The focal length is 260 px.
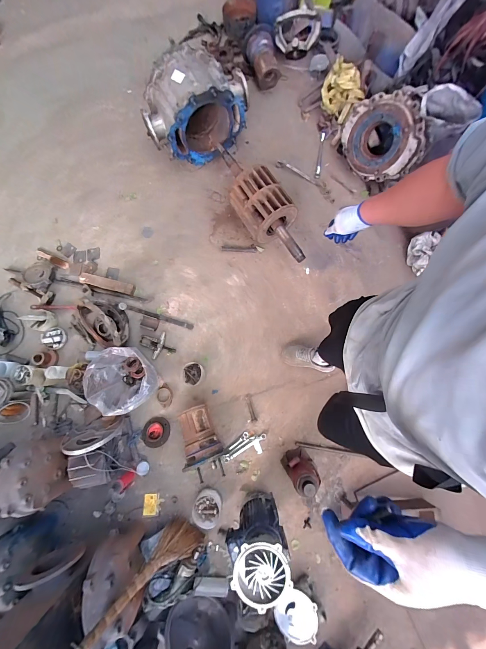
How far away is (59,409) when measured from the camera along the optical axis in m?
1.528

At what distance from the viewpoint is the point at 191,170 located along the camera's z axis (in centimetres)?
189.5

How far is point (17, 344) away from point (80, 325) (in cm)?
42.5

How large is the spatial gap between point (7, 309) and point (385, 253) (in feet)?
8.275

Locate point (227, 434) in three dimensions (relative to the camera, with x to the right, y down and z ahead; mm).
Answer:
(-88, 615, 1435)

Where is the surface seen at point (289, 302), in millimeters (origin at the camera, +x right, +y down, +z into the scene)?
(297, -139, 1628)

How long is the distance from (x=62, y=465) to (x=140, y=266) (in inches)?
47.70

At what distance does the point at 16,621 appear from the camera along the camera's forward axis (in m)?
0.851

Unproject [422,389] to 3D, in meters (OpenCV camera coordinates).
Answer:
(0.232, 0.084, 0.333)

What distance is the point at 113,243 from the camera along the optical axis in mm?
1792

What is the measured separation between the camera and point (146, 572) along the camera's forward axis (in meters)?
1.089

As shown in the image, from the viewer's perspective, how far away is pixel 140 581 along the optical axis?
3.491 ft

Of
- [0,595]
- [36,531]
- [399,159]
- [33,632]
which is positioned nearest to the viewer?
[33,632]

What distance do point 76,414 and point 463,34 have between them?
9.826ft

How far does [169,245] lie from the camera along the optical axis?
69.84 inches

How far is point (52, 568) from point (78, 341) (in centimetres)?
108.7

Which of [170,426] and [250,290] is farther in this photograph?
[250,290]

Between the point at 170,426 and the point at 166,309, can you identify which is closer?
the point at 170,426

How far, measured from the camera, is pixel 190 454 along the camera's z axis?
125.7 centimetres

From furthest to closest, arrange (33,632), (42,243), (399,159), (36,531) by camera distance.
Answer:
(42,243)
(399,159)
(36,531)
(33,632)

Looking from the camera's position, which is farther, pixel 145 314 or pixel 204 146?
pixel 204 146

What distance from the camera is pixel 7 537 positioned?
1.191 metres

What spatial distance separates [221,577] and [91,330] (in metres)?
1.512
